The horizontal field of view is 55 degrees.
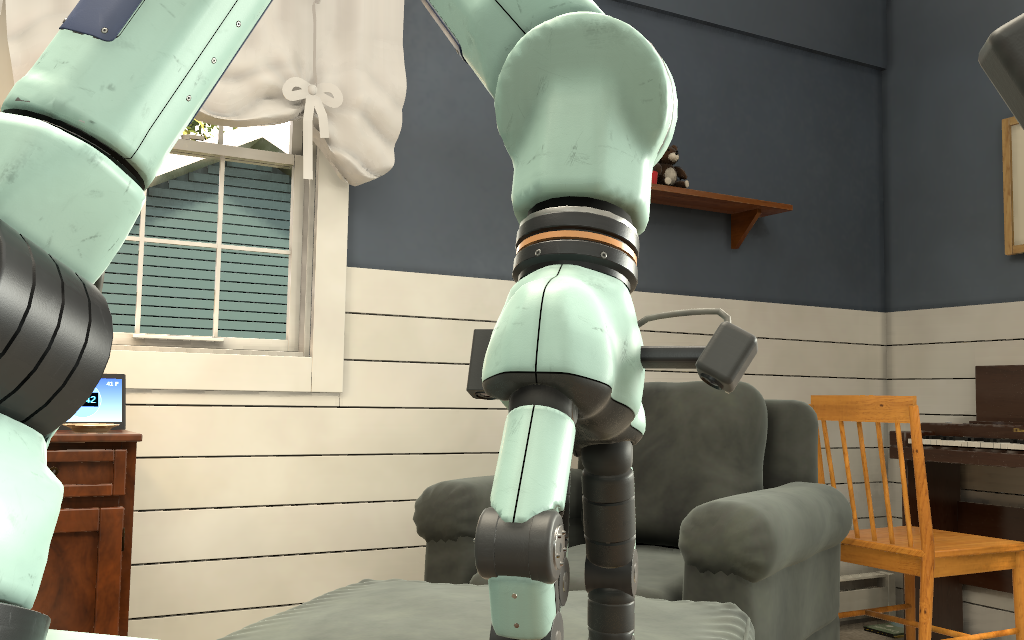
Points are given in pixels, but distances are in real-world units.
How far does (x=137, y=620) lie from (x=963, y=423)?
2.786 meters

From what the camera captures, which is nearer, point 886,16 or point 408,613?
point 408,613

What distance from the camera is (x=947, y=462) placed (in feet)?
10.849

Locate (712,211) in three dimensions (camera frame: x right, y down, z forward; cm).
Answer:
(73.9, -40.0, 360.1)

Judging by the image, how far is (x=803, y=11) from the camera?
3858mm

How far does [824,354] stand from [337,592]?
248.2cm

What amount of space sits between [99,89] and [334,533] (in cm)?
236.1

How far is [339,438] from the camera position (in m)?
2.831

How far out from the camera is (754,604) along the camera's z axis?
6.655ft

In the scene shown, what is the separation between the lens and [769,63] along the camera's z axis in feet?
12.435

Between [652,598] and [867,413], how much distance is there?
42.78 inches

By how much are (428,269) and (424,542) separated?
2.721ft

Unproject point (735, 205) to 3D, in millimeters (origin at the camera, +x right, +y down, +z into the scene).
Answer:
(795, -407, 3477)

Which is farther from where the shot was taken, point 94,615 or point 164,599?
point 164,599

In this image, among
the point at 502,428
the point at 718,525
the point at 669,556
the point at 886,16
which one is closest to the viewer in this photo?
the point at 718,525

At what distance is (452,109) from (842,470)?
2078mm

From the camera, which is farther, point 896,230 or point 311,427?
point 896,230

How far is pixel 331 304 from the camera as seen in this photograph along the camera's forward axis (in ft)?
9.289

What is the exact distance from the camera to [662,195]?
10.923ft

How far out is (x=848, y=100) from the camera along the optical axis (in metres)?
3.997

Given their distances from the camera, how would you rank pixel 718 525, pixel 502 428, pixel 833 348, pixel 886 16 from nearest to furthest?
pixel 718 525, pixel 502 428, pixel 833 348, pixel 886 16

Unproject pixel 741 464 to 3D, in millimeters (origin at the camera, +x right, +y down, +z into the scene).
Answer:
(602, 379, 2562)

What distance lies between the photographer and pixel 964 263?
371.8 centimetres
